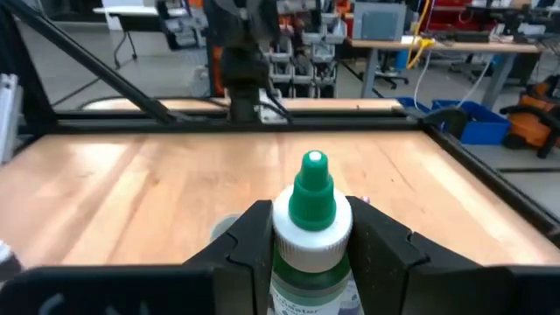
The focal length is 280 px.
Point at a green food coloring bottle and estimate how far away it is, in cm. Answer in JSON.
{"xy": [312, 210], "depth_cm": 8.5}
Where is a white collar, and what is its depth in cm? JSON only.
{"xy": [308, 247], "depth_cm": 8.5}
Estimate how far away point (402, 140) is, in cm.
53.5
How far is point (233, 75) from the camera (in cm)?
47.9
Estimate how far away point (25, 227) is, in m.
0.319
